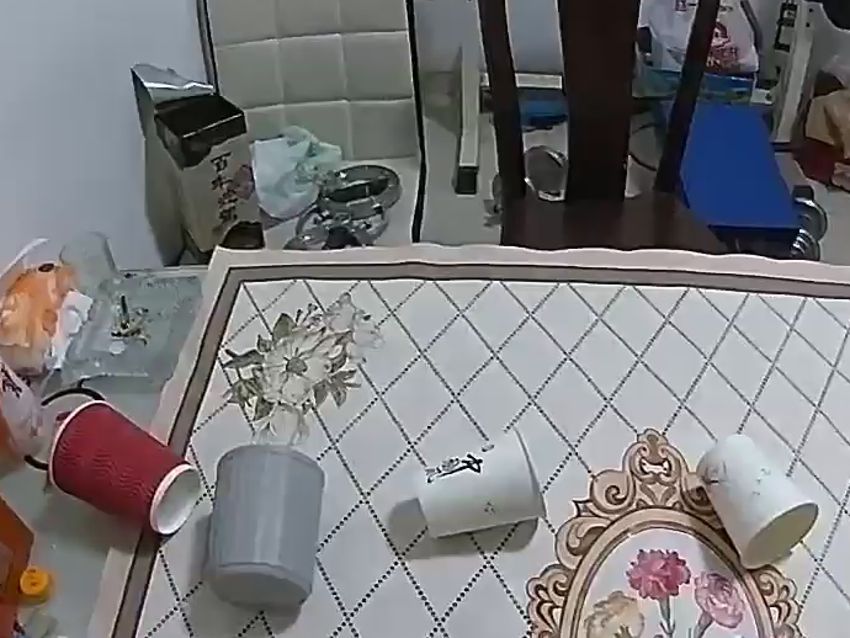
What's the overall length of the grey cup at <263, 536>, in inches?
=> 4.6
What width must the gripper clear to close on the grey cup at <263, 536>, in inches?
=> 3.1
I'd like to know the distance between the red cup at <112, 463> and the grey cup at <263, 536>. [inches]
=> 6.0
